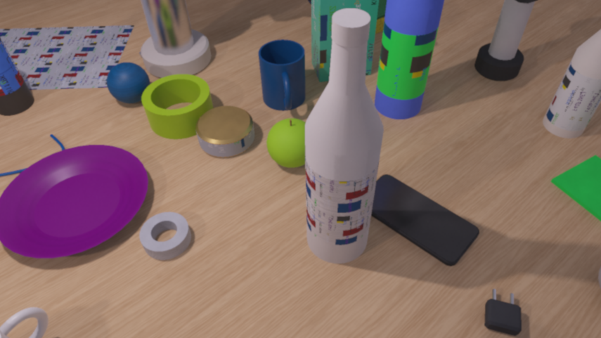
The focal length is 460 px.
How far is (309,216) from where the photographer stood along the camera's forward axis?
523 millimetres

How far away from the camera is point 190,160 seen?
67.9 cm

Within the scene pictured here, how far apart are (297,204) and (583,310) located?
0.354m

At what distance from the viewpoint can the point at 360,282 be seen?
1.761ft

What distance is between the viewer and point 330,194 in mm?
464

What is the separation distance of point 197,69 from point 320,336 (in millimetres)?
526

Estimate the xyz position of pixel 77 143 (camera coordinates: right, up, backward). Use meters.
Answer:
(-0.342, 0.039, -0.709)

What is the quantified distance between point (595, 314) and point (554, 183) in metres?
0.191

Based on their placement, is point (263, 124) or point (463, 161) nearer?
point (463, 161)

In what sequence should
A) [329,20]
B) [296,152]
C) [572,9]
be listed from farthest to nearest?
1. [572,9]
2. [329,20]
3. [296,152]

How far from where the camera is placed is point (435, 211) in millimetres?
596

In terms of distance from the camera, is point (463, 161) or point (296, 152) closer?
point (296, 152)

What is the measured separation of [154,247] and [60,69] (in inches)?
18.82

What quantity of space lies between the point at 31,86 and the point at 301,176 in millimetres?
522

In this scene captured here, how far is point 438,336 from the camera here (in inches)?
19.34

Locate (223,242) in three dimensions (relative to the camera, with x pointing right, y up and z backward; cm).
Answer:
(-9.7, -9.2, -58.0)

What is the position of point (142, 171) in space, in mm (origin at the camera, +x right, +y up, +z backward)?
(-219, -3, -639)

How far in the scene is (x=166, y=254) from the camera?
0.557 metres

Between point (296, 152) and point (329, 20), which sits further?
point (329, 20)

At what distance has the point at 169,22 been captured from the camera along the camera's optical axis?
2.509 feet

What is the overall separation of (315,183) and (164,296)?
226 mm

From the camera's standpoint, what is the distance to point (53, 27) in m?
0.948

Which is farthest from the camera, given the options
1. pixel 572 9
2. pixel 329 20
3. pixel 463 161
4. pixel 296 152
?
pixel 572 9
